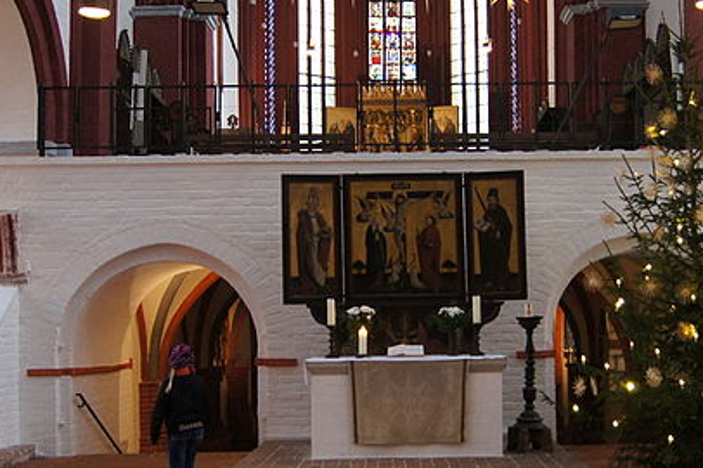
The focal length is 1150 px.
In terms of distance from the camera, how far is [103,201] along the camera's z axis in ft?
44.5

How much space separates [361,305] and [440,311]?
1055 millimetres

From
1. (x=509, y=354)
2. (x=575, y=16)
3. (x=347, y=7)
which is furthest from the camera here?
(x=347, y=7)

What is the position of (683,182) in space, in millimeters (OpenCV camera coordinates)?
(3101, -479, 10561)

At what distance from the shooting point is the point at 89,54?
1597 cm

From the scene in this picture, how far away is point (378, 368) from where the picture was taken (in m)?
11.0

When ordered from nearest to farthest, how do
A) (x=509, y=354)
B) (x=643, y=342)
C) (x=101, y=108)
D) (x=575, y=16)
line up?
(x=643, y=342) → (x=509, y=354) → (x=101, y=108) → (x=575, y=16)

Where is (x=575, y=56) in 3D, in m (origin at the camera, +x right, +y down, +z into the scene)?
(4.41, -3.49, 22.34)

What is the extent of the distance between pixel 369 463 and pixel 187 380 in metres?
2.47

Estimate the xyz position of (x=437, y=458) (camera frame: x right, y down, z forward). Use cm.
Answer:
(83, 217, 1101)

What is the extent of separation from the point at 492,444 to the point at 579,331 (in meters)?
10.5

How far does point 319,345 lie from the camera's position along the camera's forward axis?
13.5 meters

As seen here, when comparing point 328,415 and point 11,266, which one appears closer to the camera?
point 328,415

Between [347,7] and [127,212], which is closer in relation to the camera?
[127,212]

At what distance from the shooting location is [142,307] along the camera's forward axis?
18.0 meters

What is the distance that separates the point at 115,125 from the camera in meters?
16.1

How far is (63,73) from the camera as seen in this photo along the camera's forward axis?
15.4 meters

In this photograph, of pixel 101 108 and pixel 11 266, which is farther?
pixel 101 108

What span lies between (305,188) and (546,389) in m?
3.72

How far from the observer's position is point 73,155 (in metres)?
15.1

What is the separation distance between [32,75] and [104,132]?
1.50m

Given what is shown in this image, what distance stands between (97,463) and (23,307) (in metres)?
2.06

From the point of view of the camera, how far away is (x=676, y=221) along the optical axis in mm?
10476
